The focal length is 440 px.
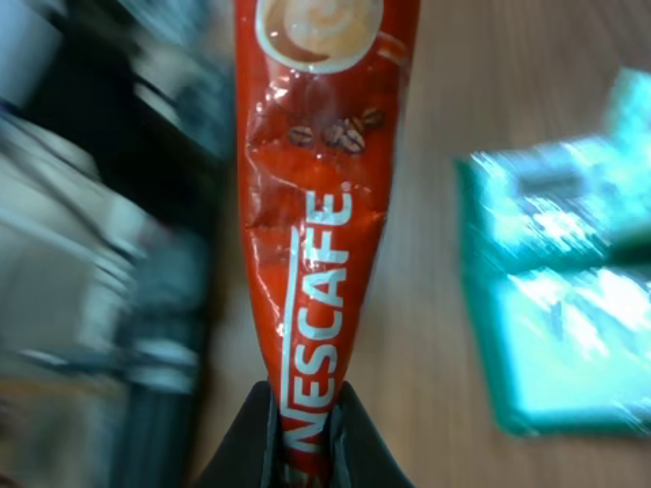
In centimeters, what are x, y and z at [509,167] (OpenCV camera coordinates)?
(10.7, -4.5, 26.1)

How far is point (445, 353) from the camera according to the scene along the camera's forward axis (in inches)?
9.22

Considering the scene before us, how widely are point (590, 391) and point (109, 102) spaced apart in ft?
0.905

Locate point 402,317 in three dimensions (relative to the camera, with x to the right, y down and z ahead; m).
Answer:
(0.044, 0.042, 0.254)

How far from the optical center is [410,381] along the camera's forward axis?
0.235 m

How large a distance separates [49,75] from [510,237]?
0.251 m

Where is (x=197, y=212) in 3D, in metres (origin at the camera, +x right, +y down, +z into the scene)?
(-0.094, -0.023, 0.318)

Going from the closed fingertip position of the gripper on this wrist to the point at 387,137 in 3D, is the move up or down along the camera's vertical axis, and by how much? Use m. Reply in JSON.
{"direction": "up", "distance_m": 0.051}

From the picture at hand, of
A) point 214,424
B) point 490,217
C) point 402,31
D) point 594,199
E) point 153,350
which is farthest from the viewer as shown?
point 153,350

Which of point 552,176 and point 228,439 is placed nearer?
point 228,439

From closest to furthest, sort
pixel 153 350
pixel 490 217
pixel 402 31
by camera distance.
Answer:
pixel 402 31 → pixel 490 217 → pixel 153 350

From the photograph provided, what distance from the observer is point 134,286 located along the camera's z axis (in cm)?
33.7

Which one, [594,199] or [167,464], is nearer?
[594,199]

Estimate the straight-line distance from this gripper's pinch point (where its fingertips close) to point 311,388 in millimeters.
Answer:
25

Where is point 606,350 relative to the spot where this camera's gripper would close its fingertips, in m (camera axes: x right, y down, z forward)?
(0.124, 0.011, 0.096)

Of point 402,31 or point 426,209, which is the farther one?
point 426,209

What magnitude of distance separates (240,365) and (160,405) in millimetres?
56

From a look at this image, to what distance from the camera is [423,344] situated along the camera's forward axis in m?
0.241

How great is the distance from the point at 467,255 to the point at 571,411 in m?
0.094

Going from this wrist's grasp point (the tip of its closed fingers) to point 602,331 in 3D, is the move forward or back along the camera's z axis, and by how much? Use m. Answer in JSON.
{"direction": "forward", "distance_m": 0.100}

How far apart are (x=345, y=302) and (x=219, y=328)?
0.843 ft

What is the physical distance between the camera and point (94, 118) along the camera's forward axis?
0.780 ft

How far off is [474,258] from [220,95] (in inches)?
11.00

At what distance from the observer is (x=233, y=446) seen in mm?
65

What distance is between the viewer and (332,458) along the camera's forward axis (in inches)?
3.06

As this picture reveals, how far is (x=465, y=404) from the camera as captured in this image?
219mm

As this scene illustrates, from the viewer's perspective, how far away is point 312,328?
0.070 meters
